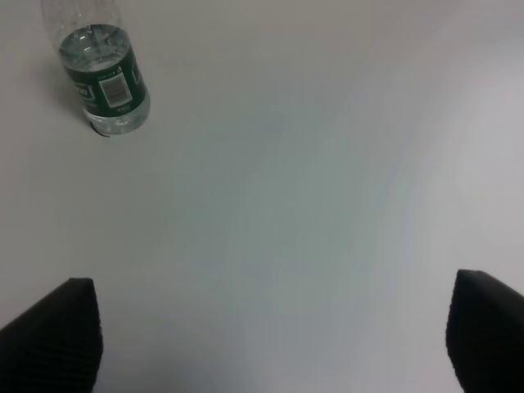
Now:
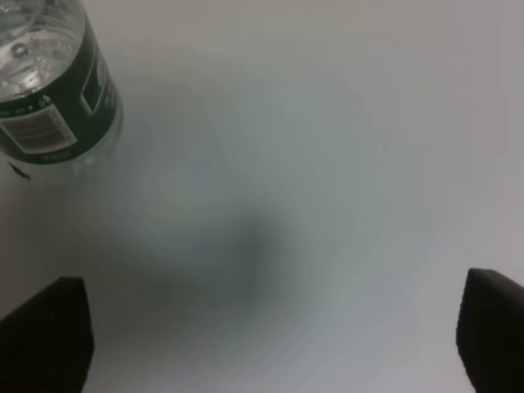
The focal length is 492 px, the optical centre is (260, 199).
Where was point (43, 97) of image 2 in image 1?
[118, 67]
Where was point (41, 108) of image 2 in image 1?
[118, 73]
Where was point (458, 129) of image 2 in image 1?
[318, 73]
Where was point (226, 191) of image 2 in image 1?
[206, 121]
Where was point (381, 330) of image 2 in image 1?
[295, 157]
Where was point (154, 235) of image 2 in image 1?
[174, 145]
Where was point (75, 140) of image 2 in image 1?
[131, 98]
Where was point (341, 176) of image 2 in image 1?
[262, 104]
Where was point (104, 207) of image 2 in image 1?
[147, 139]
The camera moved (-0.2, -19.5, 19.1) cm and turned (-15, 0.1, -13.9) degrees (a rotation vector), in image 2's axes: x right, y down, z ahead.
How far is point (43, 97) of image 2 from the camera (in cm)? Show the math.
In image 1: (118, 67)
Lens distortion: small
With the camera's turn undone = (118, 67) rotated by (15, -0.1, 13.9) degrees = (157, -120)
Disparity in y = -120 − 97 = -217 px
Pixels from centre = -120 − 199 = -319 px
Depth = (focal length × move down − pixels from centre × move ahead) / disparity = (492 × (-19.5) − (-319) × 19.1) / (-217) = (-9594 − (-6092.9)) / (-217) = -3501.1 / (-217) = 16.1 cm
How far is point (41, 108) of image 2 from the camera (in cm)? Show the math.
In image 1: (118, 73)
Lens distortion: small
With the camera's turn undone = (118, 73) rotated by (15, -0.1, 13.9) degrees = (155, -113)
Disparity in y = -113 − 108 = -221 px
Pixels from centre = -113 − 199 = -312 px
Depth = (focal length × move down − pixels from centre × move ahead) / disparity = (492 × (-19.5) − (-312) × 19.1) / (-221) = (-9594 − (-5959.2)) / (-221) = -3634.8 / (-221) = 16.4 cm
